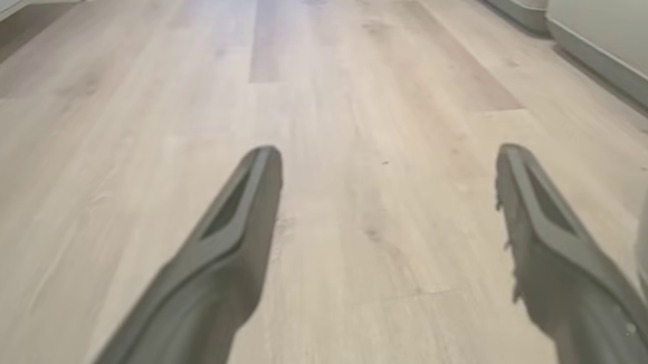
As far as I can tell, pixel (646, 274) is 0.7 metres from the camera.
The image puts pixel (406, 295) at a depth of 0.9 metres.
In this image, the depth of pixel (207, 53) is roughly 1.9 metres.
Pixel (358, 16) has a depth from the camera of 2.2 metres.
Depth-wise, of pixel (342, 104) and pixel (446, 6), the nearer is pixel (342, 104).
The camera depth at pixel (394, 334) is 0.8 metres.
The straight-line distance between pixel (358, 16) and pixel (394, 334) is 1.6 metres.
